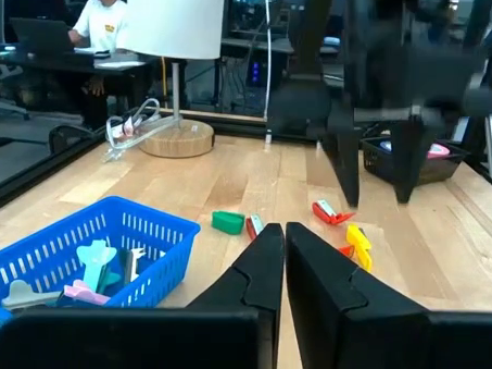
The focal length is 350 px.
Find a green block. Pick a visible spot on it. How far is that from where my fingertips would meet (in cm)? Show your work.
Where the fingertips would meet: at (281, 238), depth ≈ 11.0 cm
Green block: at (227, 221), depth ≈ 42.1 cm
Forward = object depth - fingertip depth = 42.1 - 11.0 = 31.1 cm
Right of the fingertips ≈ -3.5 cm
Down from the fingertips ≈ 3.4 cm
Straight-line distance = √(forward² + right² + down²) = √(31.1² + (-3.5)² + 3.4²) = 31.5 cm
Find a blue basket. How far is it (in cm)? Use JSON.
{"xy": [39, 260], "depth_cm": 29.3}
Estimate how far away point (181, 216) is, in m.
0.454
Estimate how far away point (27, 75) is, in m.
3.371
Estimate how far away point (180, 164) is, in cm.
60.5
